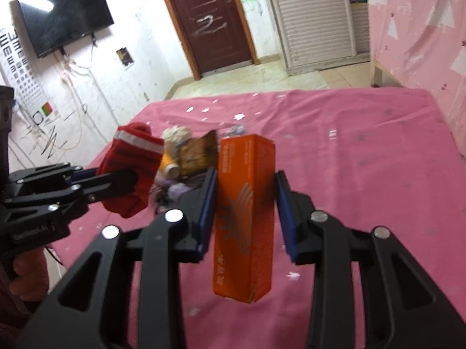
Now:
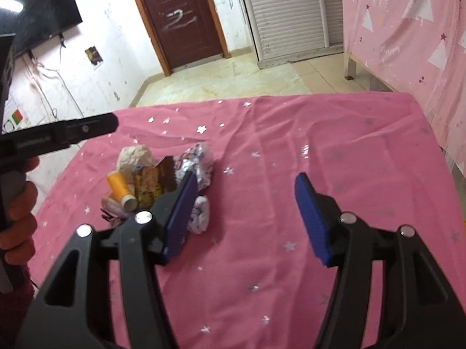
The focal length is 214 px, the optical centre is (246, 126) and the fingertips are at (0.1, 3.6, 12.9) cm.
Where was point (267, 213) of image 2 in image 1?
[299, 182]
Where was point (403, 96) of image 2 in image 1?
[420, 92]
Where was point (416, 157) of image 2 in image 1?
[431, 141]
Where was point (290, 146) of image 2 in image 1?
[319, 130]
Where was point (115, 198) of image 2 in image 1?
[157, 169]
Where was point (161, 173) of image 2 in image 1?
[208, 143]
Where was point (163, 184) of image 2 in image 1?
[209, 152]
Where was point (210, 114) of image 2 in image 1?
[246, 105]
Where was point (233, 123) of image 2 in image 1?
[268, 111]
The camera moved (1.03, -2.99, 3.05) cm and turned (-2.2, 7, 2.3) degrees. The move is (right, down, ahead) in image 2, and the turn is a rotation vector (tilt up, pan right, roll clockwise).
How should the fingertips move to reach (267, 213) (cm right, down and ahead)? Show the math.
In image 1: (299, 182)
Lens distortion: too large to triangulate
Depth ≈ 17.4 cm
Right of the camera ≈ 1.8 cm
Down from the camera ≈ 7.5 cm
From the fingertips = (right, down, depth) − fingertips = (1.8, 7.5, 17.4) − (0.1, 3.6, 12.9) = (1.7, 3.9, 4.5) cm
Between the fingers? no
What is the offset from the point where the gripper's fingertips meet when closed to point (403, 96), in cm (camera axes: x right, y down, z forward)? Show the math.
In image 1: (420, 92)
Lens distortion: too large to triangulate
Depth ≈ 23.9 cm
Right of the camera ≈ 22.1 cm
Down from the camera ≈ -4.2 cm
From the fingertips = (right, down, depth) − fingertips = (22.1, -4.2, 23.9) − (0.1, 3.6, 12.9) = (22.0, -7.8, 11.0) cm
Between the fingers? no
